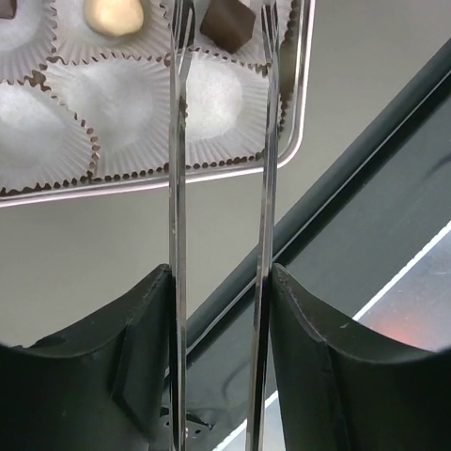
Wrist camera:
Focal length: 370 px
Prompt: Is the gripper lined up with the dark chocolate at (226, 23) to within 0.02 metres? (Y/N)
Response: N.

